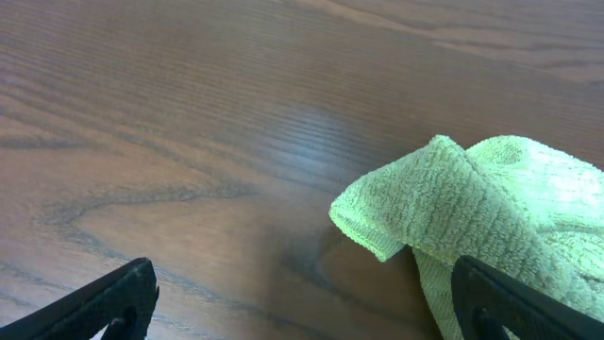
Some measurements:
which farther the surface at (493, 161) vs the surface at (372, 130) = The surface at (372, 130)
Euclidean the surface at (372, 130)–the surface at (106, 290) = 0.186 metres
depth of the surface at (439, 104) = 0.238 metres
the surface at (511, 177) depth = 0.177 metres
